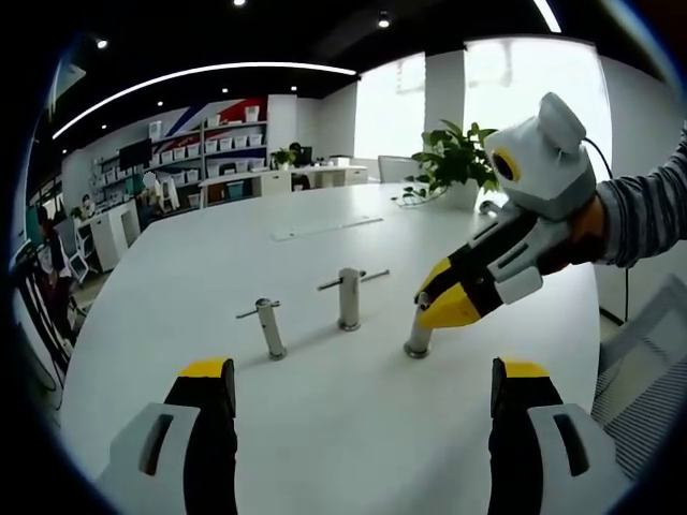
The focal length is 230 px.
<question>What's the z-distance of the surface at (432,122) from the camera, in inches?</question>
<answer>It's roughly 98.6 inches from the lens.</answer>
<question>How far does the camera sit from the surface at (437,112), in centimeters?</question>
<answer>Depth: 237.2 centimeters.</answer>
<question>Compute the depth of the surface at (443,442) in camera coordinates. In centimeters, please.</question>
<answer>Roughly 11.9 centimeters from the viewpoint.</answer>
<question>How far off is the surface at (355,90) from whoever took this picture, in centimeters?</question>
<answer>It's about 372.8 centimeters away.</answer>
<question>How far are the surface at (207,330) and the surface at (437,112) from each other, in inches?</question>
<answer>I'd say 126.8 inches.</answer>
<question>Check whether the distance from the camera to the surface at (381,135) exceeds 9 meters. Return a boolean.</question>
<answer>false</answer>
